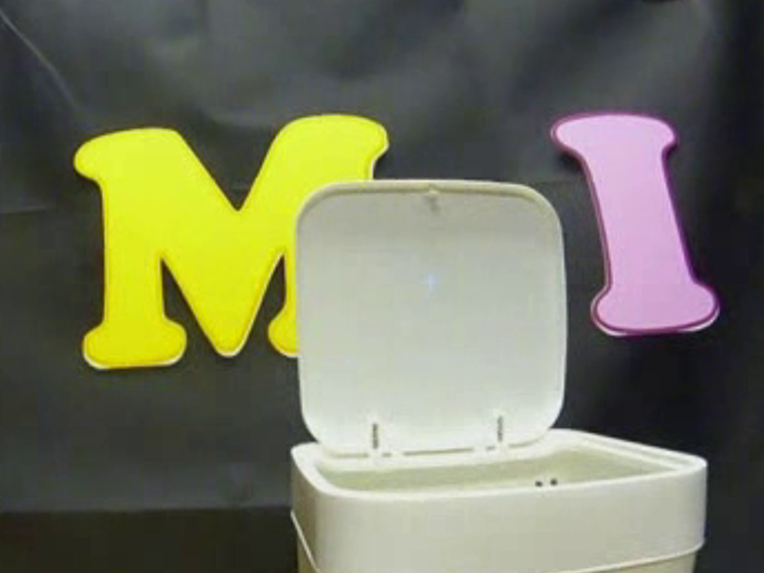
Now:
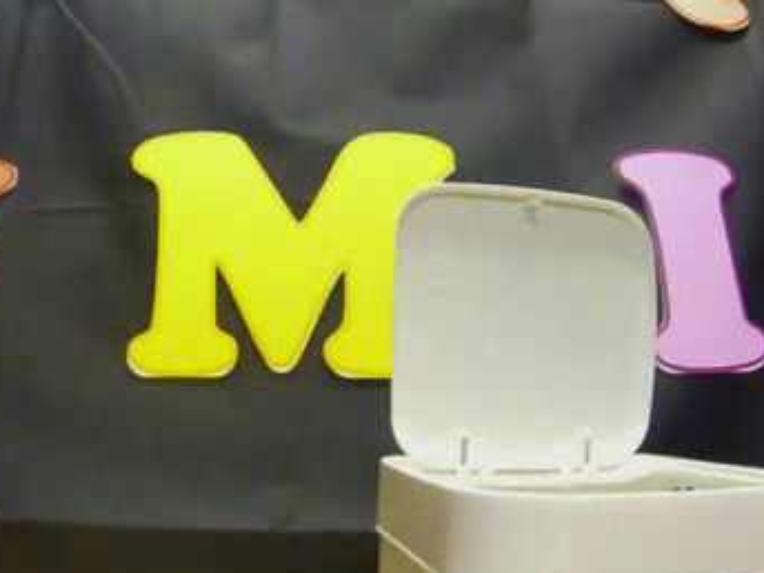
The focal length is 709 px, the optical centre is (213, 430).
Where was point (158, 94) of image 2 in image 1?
[96, 93]
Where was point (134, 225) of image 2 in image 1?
[81, 224]
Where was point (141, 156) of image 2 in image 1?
[83, 157]
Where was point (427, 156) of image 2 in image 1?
[360, 137]
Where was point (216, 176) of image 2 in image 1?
[155, 172]
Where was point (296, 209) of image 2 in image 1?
[234, 198]
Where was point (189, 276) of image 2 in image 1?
[136, 270]
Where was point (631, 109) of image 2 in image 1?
[571, 73]
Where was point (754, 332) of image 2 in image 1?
[701, 291]
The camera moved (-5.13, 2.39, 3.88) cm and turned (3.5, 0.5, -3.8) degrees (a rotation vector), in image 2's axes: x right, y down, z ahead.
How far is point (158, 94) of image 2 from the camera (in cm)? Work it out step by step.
Match in image 1: (96, 93)
Lens distortion: too large to triangulate
Estimated depth ≈ 69.6 cm
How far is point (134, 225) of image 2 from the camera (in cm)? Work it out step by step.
Match in image 1: (81, 224)
Lens distortion: too large to triangulate
Estimated depth ≈ 68.9 cm
